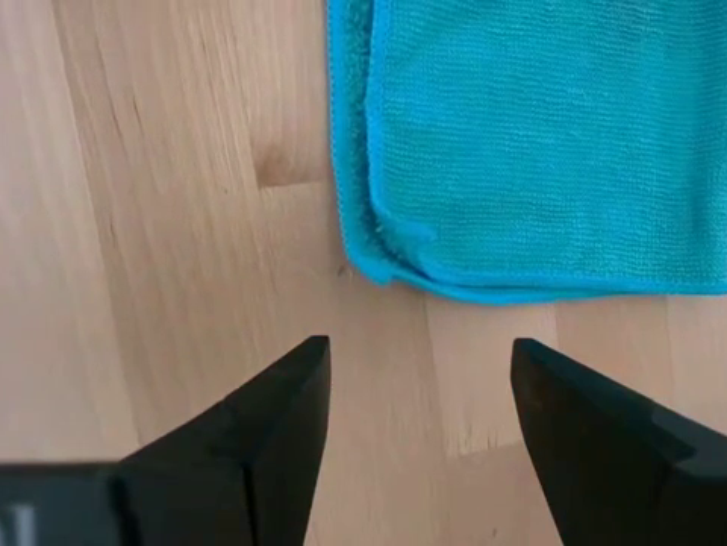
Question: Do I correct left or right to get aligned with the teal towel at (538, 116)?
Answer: Right.

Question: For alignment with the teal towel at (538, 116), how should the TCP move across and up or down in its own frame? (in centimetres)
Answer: 4.1cm to the right and 4.7cm up.

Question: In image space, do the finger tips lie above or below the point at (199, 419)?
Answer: Above.

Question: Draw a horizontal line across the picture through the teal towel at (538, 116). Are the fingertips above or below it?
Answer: Below.

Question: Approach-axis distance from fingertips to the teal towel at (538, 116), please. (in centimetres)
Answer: 7.9cm.

